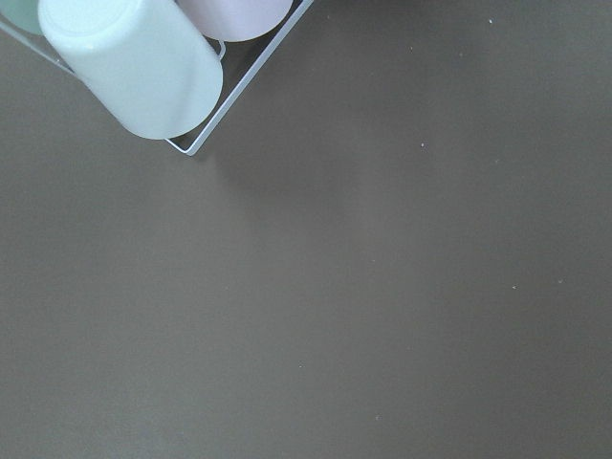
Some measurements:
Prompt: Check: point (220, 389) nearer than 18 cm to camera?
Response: No.

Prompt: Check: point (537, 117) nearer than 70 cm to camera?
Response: Yes.

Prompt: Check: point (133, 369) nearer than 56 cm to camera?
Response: Yes.

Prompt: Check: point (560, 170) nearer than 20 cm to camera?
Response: No.

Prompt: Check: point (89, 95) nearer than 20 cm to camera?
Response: No.

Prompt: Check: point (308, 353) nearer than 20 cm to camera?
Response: No.

